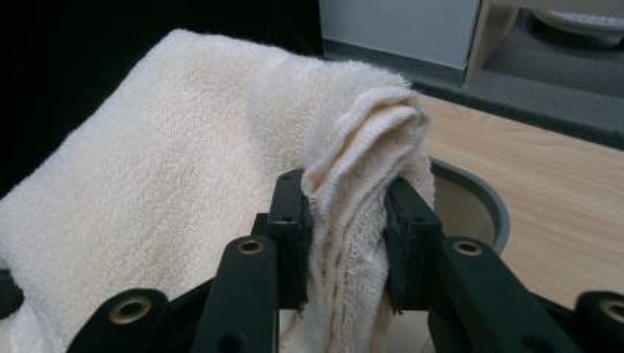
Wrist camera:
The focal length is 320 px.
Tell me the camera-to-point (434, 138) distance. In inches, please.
~13.6 in

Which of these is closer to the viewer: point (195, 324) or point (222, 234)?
point (195, 324)

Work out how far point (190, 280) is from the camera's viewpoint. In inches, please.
~4.6 in

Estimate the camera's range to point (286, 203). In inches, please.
~3.3 in

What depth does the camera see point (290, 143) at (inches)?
~4.6 in

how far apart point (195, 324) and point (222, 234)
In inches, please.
~2.5 in

